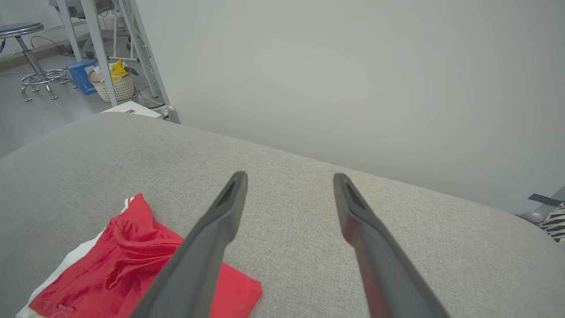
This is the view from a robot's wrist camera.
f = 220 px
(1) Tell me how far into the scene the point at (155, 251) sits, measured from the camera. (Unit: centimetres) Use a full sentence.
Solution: The estimated depth of the point at (155, 251) from the camera is 22.3 cm.
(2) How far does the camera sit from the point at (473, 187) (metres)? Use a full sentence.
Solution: From where the picture was taken, the point at (473, 187) is about 0.521 m away.
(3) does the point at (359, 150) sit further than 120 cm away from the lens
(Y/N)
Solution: N
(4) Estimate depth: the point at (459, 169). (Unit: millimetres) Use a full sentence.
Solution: The camera is separated from the point at (459, 169) by 512 mm.
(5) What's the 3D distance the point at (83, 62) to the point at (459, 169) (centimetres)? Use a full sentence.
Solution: The point at (83, 62) and the point at (459, 169) are 218.8 cm apart.
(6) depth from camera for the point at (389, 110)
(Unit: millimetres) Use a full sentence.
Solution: The range from the camera to the point at (389, 110) is 499 mm.
